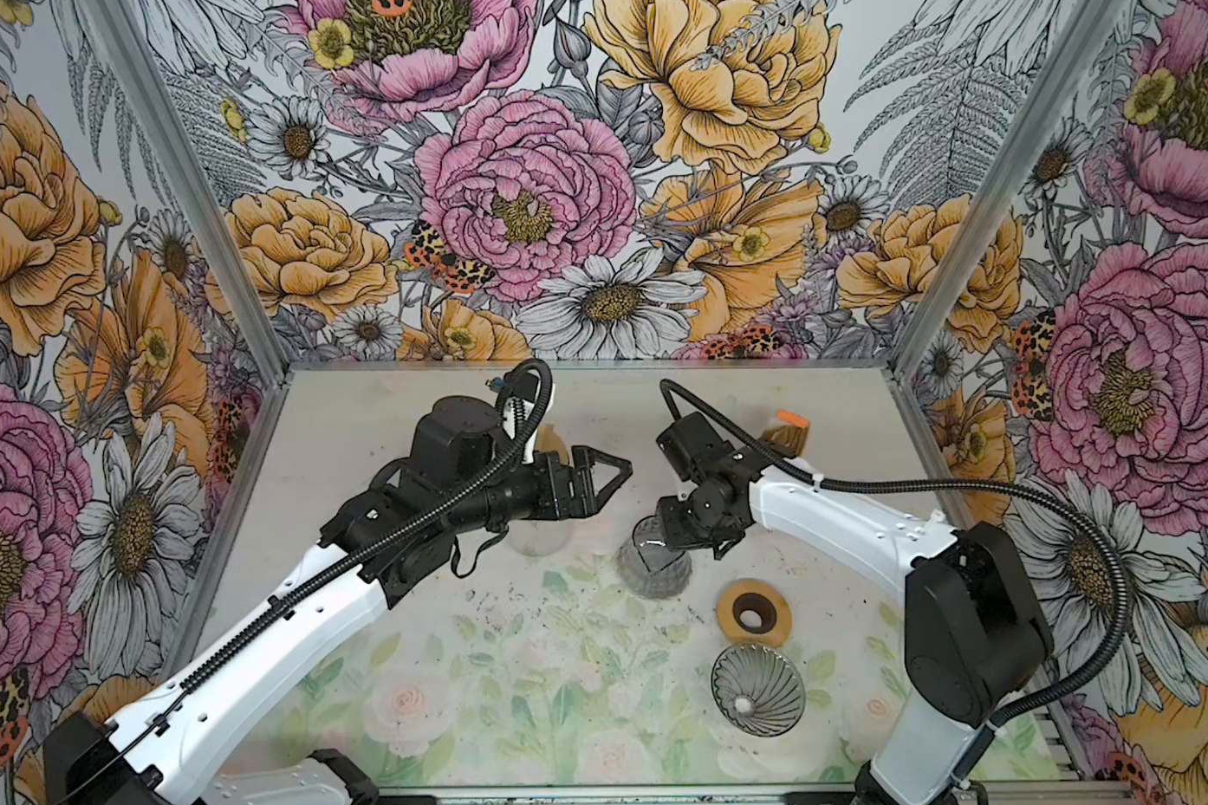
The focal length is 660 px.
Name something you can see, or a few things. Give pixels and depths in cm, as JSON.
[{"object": "grey glass dripper", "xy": [757, 686], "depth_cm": 82.9}]
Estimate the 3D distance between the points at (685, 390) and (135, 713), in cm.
53.9
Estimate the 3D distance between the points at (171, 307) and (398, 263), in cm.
34.6
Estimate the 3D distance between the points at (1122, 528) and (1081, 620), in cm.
14.4
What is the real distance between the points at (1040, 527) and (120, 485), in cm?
124.8
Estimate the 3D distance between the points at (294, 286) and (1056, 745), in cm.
131.5
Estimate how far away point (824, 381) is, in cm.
125.3
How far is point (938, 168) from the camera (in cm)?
100.1
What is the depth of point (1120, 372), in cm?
80.1
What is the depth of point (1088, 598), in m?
0.848
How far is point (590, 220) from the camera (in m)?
1.057
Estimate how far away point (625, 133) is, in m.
0.959
